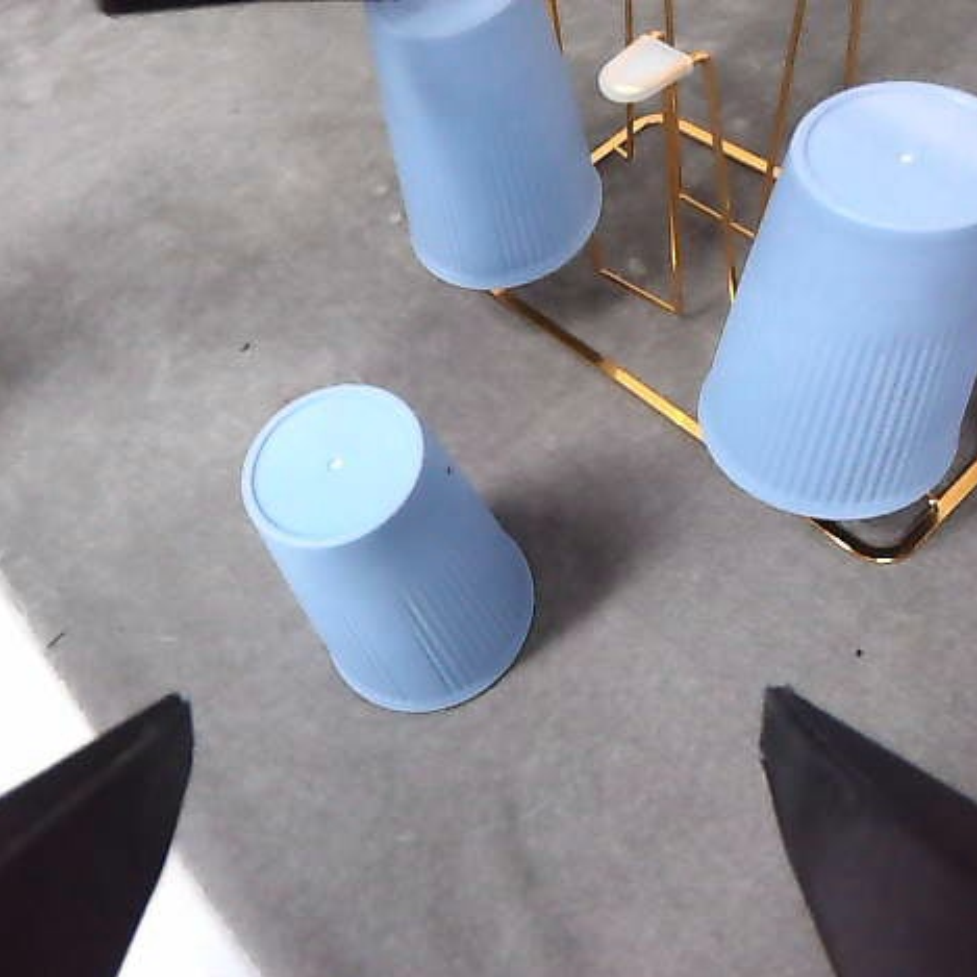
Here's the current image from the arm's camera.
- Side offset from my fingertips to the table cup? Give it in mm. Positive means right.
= -25
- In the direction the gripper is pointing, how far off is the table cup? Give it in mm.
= 135
